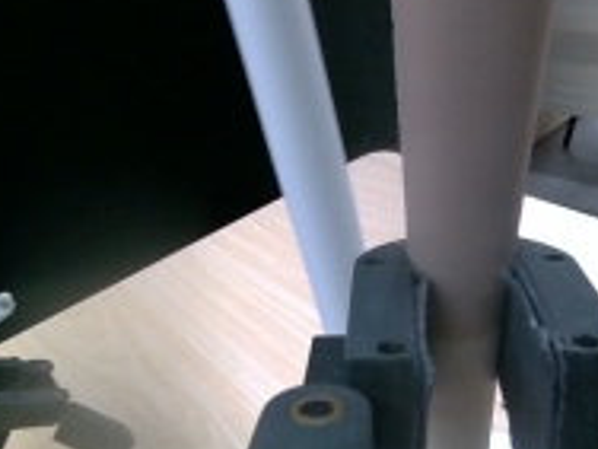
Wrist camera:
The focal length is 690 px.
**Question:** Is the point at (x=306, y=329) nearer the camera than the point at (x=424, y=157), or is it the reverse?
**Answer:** The point at (x=424, y=157)

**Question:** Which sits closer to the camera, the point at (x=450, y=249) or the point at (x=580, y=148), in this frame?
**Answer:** The point at (x=450, y=249)

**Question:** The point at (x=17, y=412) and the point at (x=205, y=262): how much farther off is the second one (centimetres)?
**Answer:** Approximately 27 cm

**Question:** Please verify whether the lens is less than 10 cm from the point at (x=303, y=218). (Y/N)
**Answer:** N

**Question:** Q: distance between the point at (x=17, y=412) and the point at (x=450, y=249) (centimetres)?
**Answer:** Approximately 35 cm

